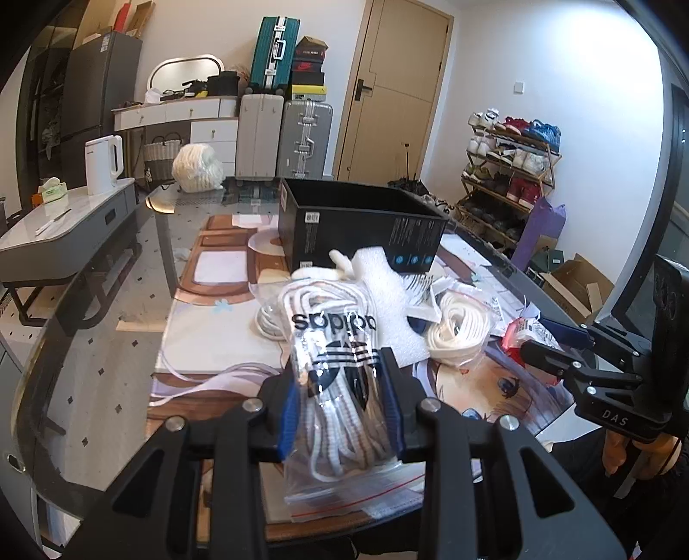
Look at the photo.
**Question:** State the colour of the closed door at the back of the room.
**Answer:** The door is beige.

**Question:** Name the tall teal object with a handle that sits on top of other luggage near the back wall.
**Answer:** A suitcase

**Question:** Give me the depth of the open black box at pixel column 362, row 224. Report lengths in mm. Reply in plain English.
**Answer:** The open black box at pixel column 362, row 224 is at a depth of 246 mm.

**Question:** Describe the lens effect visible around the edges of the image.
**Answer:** Wide-angle distortion with dark corners

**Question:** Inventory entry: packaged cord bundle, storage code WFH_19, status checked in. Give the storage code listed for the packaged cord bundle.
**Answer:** The storage code is WFH_19.

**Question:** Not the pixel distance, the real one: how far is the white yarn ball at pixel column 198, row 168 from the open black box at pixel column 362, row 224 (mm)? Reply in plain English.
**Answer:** The white yarn ball at pixel column 198, row 168 and the open black box at pixel column 362, row 224 sit about 384 mm from each other.

